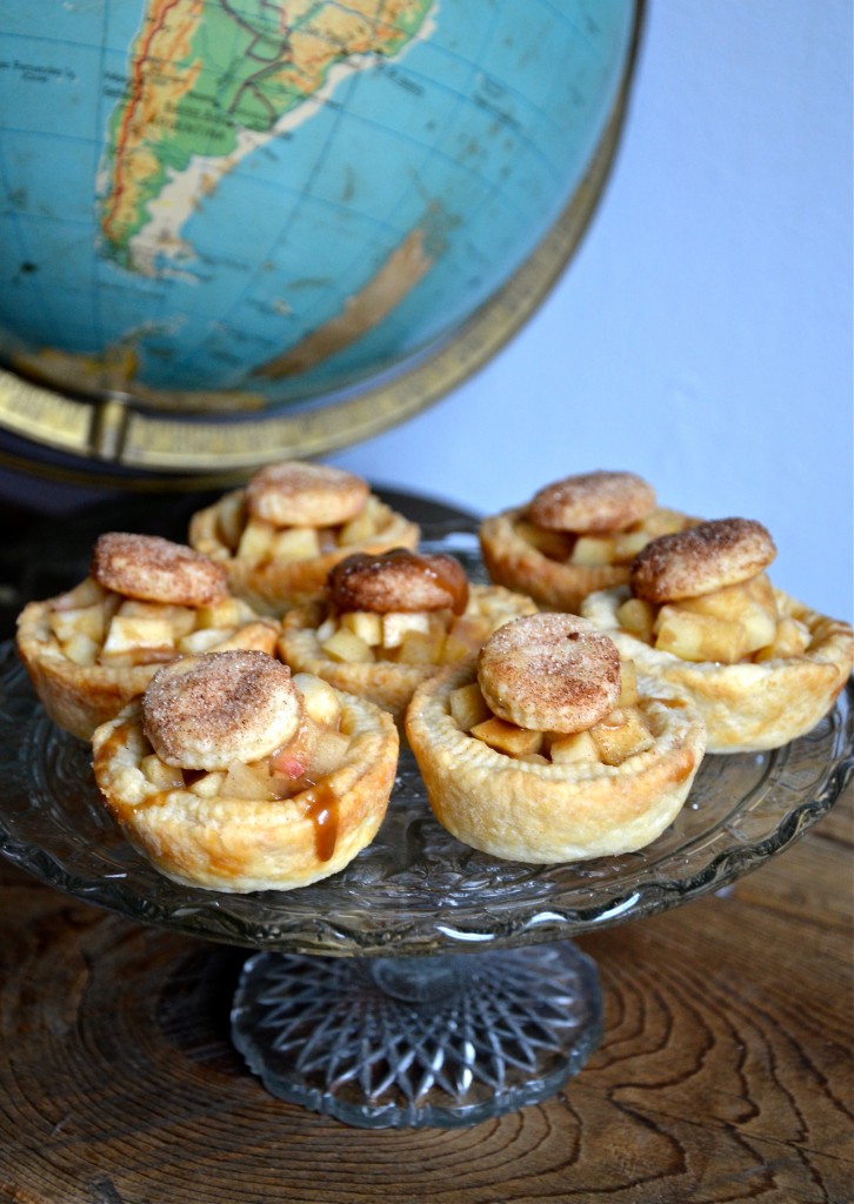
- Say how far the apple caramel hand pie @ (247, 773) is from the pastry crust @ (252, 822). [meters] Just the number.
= 0.021
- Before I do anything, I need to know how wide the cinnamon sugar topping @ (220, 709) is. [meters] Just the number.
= 0.041
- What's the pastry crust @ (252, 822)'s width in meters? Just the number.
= 0.070
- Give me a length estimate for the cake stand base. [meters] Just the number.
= 0.106
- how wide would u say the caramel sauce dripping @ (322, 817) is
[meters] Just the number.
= 0.007
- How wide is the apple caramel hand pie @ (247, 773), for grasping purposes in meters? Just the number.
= 0.078
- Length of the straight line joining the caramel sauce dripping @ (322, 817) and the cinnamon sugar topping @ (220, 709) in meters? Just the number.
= 0.040
